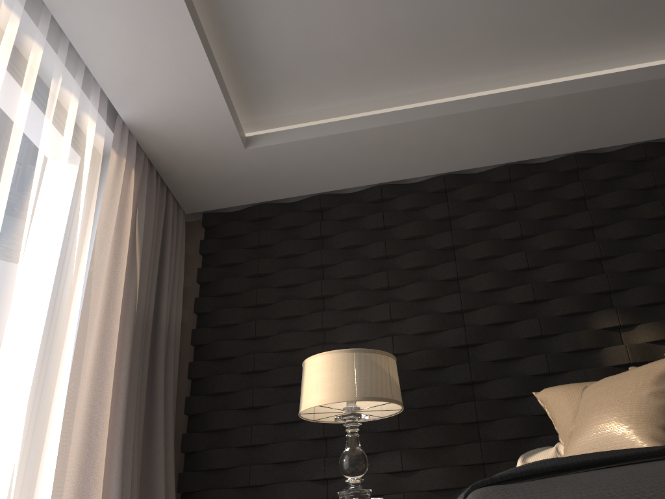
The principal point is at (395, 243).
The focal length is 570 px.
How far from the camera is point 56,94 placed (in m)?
2.34

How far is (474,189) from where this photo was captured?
3474 millimetres

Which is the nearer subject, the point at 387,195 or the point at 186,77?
the point at 186,77

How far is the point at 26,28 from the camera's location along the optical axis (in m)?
2.21

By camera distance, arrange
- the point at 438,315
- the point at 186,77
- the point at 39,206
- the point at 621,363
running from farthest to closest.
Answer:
the point at 438,315 → the point at 621,363 → the point at 186,77 → the point at 39,206

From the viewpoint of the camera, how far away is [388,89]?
3128 mm

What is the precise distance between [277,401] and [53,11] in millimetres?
2115

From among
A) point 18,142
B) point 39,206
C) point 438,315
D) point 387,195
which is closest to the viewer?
point 18,142

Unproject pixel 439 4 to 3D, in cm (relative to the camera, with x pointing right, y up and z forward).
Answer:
(21, 111, 265)

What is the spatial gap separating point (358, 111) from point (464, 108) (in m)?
0.62

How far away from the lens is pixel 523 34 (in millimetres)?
2849

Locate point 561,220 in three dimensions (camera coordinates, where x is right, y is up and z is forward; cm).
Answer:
(97, 13, 332)

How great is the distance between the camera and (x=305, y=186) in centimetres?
358

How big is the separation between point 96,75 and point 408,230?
1801 millimetres

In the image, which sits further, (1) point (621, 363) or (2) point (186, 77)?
(1) point (621, 363)

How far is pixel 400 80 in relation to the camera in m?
3.07

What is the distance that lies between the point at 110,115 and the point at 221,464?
1917mm

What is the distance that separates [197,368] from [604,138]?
107 inches

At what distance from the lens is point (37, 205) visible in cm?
223

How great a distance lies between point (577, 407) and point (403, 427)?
39.3 inches

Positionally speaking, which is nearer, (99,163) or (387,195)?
(99,163)

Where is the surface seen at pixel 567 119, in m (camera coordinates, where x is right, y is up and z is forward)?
(0.96, 0.69, 3.18)

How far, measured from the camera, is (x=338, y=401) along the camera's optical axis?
2.33 metres
